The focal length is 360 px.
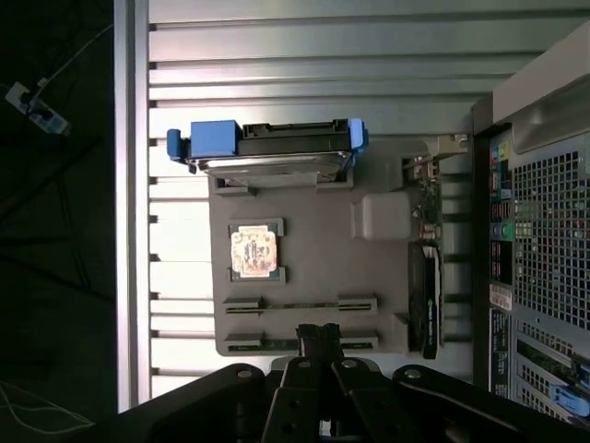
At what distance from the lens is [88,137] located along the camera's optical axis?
1.198 metres

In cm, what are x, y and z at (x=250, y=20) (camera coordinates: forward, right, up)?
(37.0, -4.5, 21.1)

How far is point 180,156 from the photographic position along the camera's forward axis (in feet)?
0.691

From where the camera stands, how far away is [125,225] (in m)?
0.375

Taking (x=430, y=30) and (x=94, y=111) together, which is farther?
(x=94, y=111)

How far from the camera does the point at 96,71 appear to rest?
1.204 m

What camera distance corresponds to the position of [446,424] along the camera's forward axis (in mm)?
91

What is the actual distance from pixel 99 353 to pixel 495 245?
129.4 cm

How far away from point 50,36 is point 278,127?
4.675 feet

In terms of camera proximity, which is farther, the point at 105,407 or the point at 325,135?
the point at 105,407

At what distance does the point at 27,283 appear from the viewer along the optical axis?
1.228 metres

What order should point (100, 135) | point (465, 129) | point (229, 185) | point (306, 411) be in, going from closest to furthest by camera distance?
point (306, 411) < point (229, 185) < point (465, 129) < point (100, 135)

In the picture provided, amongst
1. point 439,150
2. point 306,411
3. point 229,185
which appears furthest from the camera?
point 229,185

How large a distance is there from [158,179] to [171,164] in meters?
0.021

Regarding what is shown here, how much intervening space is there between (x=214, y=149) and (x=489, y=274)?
0.278 metres

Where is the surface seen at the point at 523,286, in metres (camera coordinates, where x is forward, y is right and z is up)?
(0.285, 0.181, -0.048)

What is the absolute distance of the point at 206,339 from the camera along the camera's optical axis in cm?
37.3

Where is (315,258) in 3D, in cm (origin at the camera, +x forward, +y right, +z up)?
(35.6, 2.1, -3.2)

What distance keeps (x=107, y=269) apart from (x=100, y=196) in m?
0.246

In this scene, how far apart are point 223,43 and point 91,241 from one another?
3.444 feet

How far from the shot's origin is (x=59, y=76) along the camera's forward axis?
1.211 metres

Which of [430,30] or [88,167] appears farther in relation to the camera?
[88,167]

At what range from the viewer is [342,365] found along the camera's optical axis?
110 millimetres
